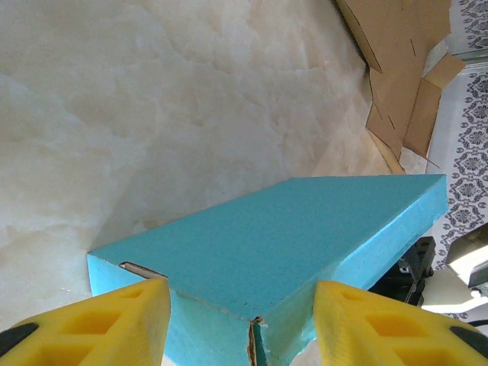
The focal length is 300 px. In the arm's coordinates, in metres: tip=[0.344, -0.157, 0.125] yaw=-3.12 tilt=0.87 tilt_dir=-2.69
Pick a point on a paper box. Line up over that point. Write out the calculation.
Paper box: pixel (290, 236)
Where the gripper would land: (241, 295)
Error right in the image: about 0.047 m
Error up in the image: about 0.005 m
Image right, in the arm's axes = (cos(yaw), sin(yaw)) = (cos(-3.12), sin(-3.12)) = (-1.000, -0.022)
Image up, in the arm's axes = (-sin(yaw), cos(yaw)) = (0.022, -1.000)
Move = error right * image right + error up * image up = 0.047 * (-1.000, -0.022) + 0.005 * (0.022, -1.000) = (-0.047, -0.006) m
New position = tip + move = (0.344, -0.157) + (-0.047, -0.006) = (0.297, -0.163) m
Length of the move = sqrt((-0.047)^2 + (-0.006)^2) = 0.047 m
Lined up already (within 0.02 m)? 0.047 >= 0.02, so no
